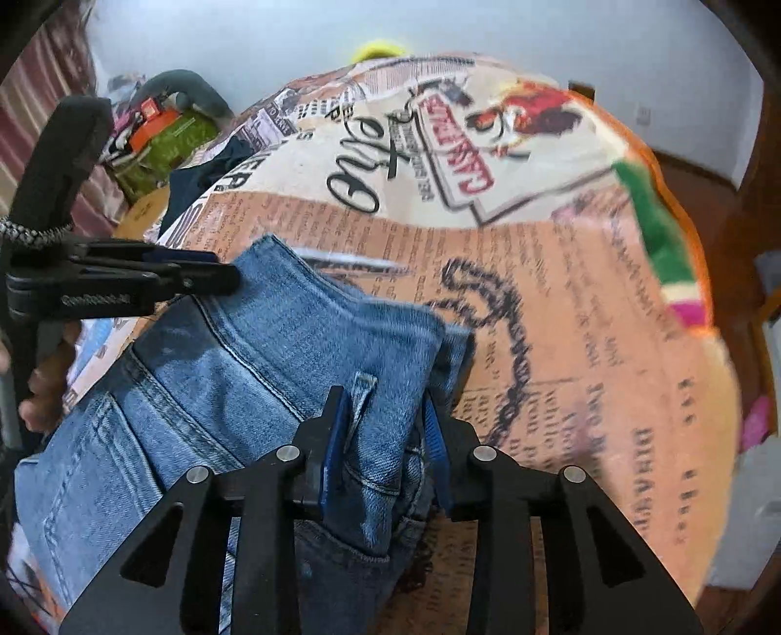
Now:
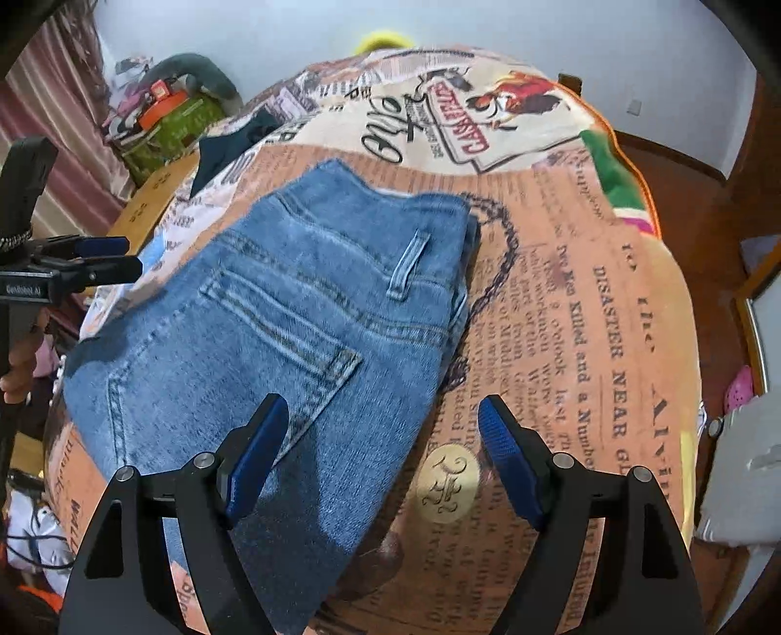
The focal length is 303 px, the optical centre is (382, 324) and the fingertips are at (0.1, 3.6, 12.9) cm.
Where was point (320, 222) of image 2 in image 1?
[241, 346]
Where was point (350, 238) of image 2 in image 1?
[272, 381]
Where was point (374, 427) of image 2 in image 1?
out of view
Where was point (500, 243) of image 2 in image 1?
[502, 368]
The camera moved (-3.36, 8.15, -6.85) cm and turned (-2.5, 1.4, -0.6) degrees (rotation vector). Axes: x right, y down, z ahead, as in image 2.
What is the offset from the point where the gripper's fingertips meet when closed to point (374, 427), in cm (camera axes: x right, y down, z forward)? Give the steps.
In image 1: out of view, so can't triangulate
Depth: about 13.1 cm
Right of the camera: about -0.4 cm
Down from the camera: about 4.7 cm
Offset = (right, down, depth) - fingertips = (-0.4, 4.7, 13.1) - (0.1, 3.6, 12.9) = (-0.5, 1.1, 0.2) cm
Between the fingers? maybe
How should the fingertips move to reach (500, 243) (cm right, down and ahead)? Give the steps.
In image 1: (502, 368)
Lens distortion: too large to triangulate
Depth: about 21.9 cm
Right of the camera: about 9.2 cm
Down from the camera: about -6.4 cm
Offset = (right, down, depth) - fingertips = (9.2, -6.4, 21.9) - (0.1, 3.6, 12.9) = (9.1, -10.0, 9.0) cm
Between the fingers? no
